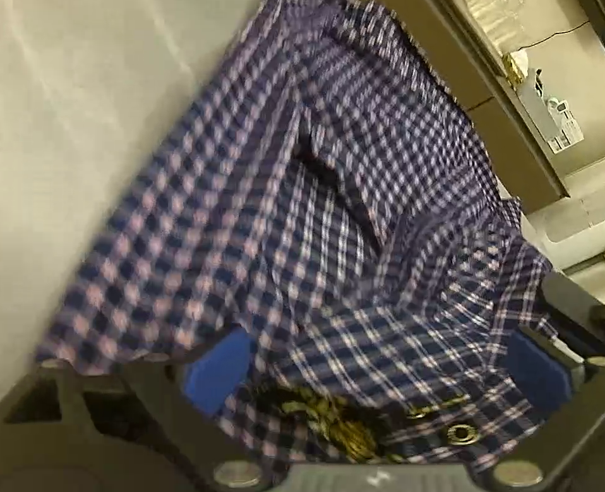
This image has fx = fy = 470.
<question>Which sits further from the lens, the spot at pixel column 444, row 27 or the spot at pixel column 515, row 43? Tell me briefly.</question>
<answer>The spot at pixel column 515, row 43 is farther.</answer>
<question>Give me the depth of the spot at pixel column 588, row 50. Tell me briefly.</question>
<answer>Looks like 1.61 metres.</answer>
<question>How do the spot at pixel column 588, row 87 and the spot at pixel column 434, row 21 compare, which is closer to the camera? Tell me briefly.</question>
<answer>the spot at pixel column 434, row 21</answer>
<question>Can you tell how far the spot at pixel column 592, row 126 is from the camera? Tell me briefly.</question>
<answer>It's 1.86 metres away.</answer>
